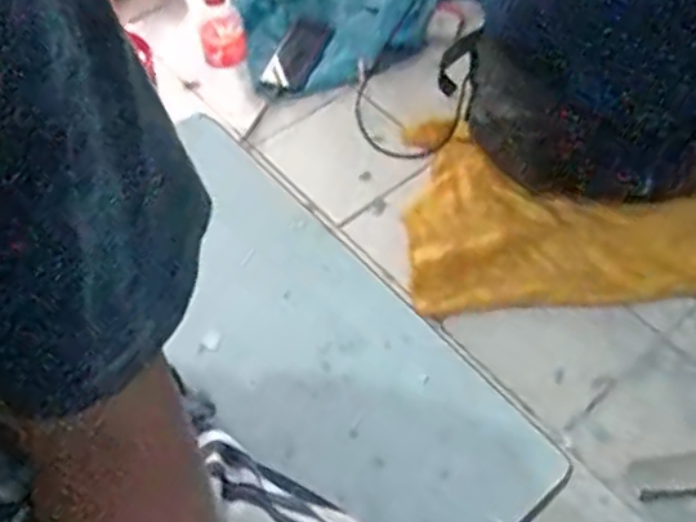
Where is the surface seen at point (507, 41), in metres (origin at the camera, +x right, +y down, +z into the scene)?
(0.278, -0.383, 1.341)

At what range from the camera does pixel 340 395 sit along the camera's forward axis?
555 mm

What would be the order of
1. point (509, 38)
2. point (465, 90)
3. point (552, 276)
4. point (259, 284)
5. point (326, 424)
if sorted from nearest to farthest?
point (326, 424)
point (259, 284)
point (552, 276)
point (465, 90)
point (509, 38)

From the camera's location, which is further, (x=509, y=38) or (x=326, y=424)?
(x=509, y=38)

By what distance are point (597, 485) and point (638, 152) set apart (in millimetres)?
576

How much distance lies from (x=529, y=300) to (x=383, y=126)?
0.36 meters

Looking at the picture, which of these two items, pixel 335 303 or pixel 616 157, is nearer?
pixel 335 303

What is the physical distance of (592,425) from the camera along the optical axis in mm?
911

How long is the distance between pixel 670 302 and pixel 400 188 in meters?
0.39

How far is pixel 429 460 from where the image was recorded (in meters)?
0.53

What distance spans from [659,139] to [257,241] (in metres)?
0.81

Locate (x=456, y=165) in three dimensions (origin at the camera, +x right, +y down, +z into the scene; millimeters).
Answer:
(159, -140, 1128)

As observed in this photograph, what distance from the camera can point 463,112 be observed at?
117.7 centimetres

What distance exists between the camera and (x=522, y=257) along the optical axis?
1.04 m

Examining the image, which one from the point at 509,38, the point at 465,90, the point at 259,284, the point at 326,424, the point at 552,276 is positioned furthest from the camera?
the point at 509,38

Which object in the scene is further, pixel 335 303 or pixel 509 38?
pixel 509 38

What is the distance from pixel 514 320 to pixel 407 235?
7.60 inches

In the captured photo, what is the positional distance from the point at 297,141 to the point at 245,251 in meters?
0.64

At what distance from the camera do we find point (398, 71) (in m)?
1.30

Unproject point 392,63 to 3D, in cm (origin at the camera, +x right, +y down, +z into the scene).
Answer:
(7.6, -33.9, 131.7)

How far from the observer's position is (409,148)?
1.15m

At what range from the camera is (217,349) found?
56.8cm

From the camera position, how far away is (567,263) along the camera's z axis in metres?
1.06
